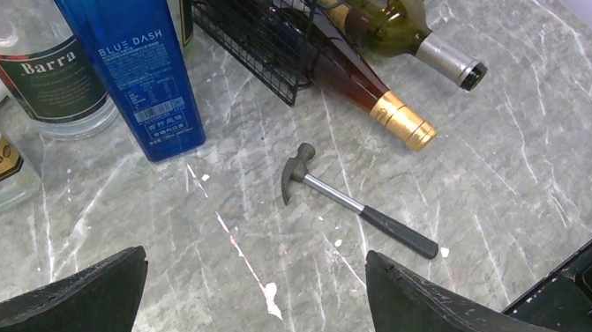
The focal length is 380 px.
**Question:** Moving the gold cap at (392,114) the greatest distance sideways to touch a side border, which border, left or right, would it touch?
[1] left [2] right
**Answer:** [1] left

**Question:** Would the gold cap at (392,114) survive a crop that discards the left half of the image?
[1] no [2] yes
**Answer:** [2] yes

